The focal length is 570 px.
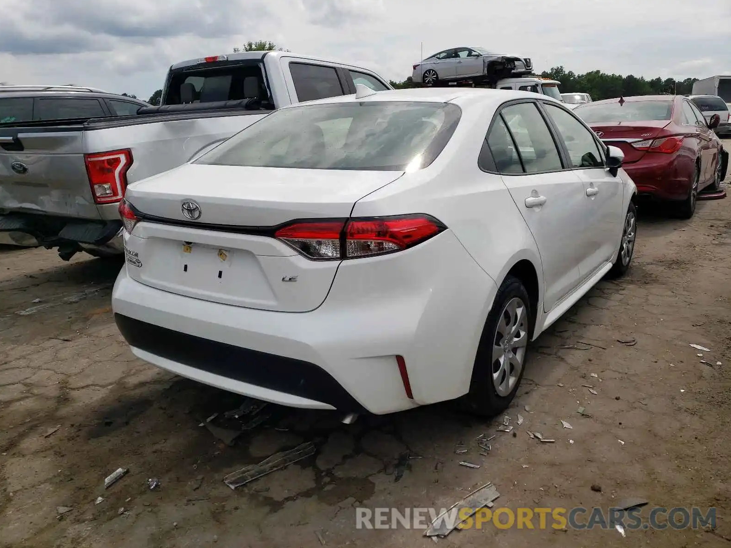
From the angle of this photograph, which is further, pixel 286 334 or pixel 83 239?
pixel 83 239

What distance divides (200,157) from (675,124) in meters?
6.27

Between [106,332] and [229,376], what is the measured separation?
2.26 meters

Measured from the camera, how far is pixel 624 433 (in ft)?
9.04

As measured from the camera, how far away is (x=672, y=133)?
6.85 m

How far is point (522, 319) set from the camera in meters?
2.95

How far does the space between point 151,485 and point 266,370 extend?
2.54 ft

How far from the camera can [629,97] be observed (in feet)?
25.6

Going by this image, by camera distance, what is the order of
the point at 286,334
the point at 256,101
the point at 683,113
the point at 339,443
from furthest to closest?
the point at 683,113 → the point at 256,101 → the point at 339,443 → the point at 286,334

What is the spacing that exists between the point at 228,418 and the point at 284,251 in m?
1.24

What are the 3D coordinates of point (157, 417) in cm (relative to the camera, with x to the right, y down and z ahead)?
(-111, 77, 303)

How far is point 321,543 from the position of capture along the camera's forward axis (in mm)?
2123

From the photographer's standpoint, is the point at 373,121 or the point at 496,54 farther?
the point at 496,54

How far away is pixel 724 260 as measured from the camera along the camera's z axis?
18.2 ft

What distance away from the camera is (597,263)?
4.17 m

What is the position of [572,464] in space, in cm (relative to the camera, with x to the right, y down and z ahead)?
(92, 85, 254)

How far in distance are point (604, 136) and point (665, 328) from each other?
3.83 meters

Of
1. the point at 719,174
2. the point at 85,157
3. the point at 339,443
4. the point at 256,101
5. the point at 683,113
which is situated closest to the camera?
the point at 339,443

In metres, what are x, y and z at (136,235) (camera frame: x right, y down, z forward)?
(-1.08, -0.18, 2.68)

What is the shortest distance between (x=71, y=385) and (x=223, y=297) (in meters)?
1.68

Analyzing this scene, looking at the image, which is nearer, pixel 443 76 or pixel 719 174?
pixel 719 174

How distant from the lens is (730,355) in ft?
11.6

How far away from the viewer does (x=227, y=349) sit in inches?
93.4
